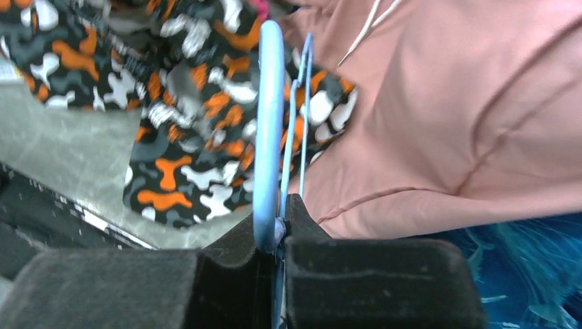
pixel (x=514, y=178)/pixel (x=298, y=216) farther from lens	Pixel (x=514, y=178)
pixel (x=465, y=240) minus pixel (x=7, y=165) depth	-0.16 m
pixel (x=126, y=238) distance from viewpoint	0.39 m
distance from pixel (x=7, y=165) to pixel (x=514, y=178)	0.53 m
